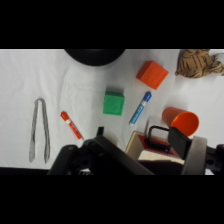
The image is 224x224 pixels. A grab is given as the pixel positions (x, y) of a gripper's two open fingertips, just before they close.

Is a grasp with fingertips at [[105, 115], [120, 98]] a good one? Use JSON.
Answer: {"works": false, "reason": "finger_hits_object"}

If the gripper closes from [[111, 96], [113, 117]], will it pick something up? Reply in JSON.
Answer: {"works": false, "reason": "finger_hits_object"}

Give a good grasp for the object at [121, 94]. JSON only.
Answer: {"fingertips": [[100, 101], [125, 104]]}

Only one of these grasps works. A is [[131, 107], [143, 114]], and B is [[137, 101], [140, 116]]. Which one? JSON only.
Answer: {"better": "A", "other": "slips"}

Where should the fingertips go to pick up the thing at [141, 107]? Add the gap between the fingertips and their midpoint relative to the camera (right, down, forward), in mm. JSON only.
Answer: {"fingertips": [[134, 106], [143, 111]], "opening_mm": 37, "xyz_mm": [88, -14, 398]}

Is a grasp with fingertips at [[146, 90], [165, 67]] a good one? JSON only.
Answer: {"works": true}

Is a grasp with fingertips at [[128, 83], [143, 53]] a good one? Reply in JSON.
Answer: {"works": false, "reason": "misses"}

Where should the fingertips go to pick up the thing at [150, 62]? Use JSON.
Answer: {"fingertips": [[146, 59], [153, 90]]}

